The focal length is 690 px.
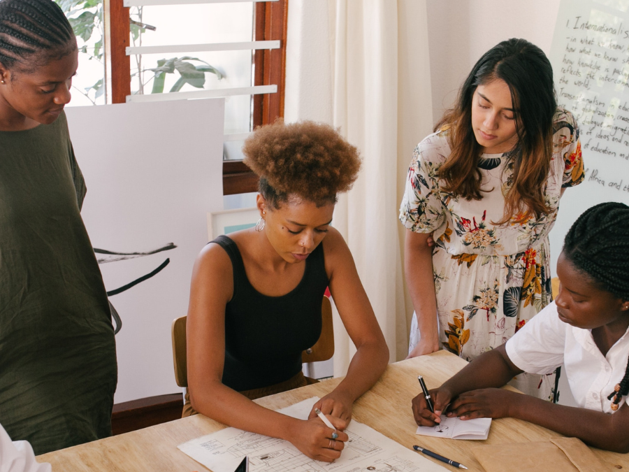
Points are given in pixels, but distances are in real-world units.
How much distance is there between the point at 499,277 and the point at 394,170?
3.44 ft

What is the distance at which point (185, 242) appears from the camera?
8.72ft

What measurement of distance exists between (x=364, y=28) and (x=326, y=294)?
1.11 metres

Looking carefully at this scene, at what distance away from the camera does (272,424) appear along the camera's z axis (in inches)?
56.3

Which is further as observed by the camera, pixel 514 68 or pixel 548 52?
pixel 548 52

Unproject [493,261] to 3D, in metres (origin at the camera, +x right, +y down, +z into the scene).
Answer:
(0.51, 0.07, 2.00)

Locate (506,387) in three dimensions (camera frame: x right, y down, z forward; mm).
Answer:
(473, 373, 1722)

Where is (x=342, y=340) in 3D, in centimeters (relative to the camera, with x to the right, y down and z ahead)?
(12, 45, 295)

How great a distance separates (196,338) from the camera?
1.61m

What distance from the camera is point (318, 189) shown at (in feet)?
5.29

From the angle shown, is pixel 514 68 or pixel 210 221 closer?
pixel 514 68

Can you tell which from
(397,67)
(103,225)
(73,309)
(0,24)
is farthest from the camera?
(397,67)

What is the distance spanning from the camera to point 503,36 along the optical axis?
3.02m

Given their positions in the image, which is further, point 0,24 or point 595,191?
point 595,191

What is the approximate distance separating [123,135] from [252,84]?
0.77m

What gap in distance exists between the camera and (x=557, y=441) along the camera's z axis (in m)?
1.42

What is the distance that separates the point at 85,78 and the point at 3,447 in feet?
5.90

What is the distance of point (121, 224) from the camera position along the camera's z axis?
2.50 metres

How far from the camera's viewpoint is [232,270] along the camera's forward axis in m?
1.71

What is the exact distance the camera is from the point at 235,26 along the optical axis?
291cm

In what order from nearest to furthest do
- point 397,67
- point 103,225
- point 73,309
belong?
1. point 73,309
2. point 103,225
3. point 397,67

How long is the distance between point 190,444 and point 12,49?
35.1 inches

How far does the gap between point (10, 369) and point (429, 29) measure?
8.13 ft
